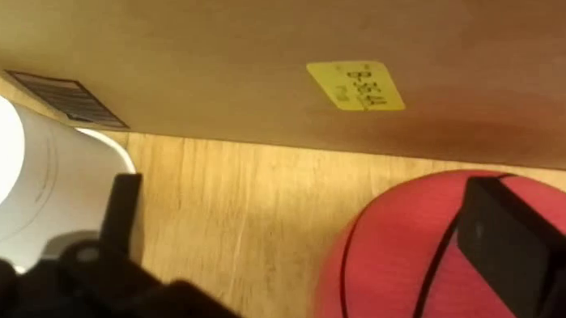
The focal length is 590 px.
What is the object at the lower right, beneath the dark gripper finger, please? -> It looks like a red ball with black lines, much like a basketball.
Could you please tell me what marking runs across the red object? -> It has dark curved lines running across it.
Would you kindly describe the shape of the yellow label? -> The yellow label looks like a four-sided, roughly rectangular patch.
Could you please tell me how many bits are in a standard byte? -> Eight bits
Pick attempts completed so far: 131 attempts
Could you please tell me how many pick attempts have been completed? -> 131 attempts
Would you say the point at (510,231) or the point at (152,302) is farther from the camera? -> The point at (510,231).
